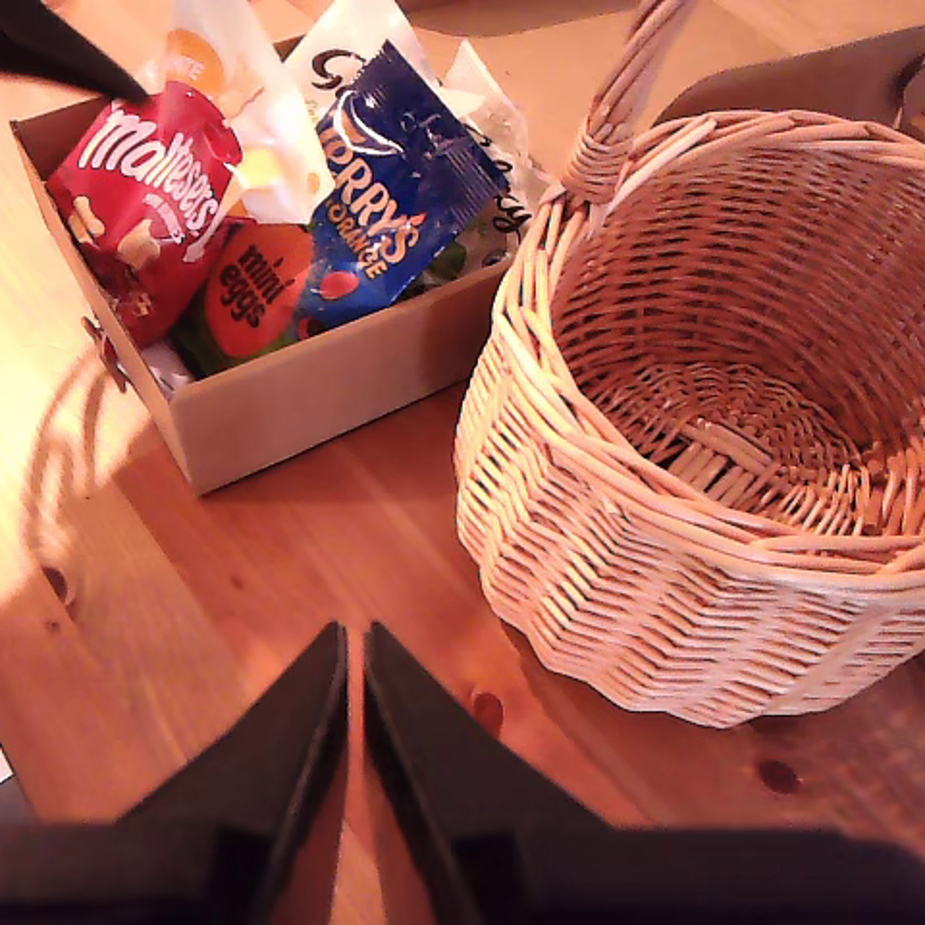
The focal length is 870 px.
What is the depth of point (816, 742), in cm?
31.2
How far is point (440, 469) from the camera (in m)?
0.381
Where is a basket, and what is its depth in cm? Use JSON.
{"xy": [702, 428], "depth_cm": 38.9}
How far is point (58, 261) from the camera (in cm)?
45.7
